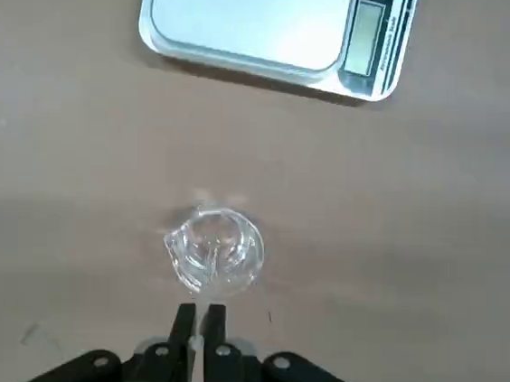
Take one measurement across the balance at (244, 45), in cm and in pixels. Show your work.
True span ~ 20.2 cm
Endpoints: (146, 45), (407, 45)
Apparent span = 407 - 146 = 261 px
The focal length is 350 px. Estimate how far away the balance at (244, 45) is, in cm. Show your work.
Distance = focal length * true span / apparent span = 350 * 20.2 / 261 = 27.1 cm
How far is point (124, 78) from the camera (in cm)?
27.7
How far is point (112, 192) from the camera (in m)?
0.286
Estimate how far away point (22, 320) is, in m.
0.292
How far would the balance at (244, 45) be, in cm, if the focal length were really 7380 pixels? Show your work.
Distance = focal length * true span / apparent span = 7380 * 20.2 / 261 = 571.2 cm
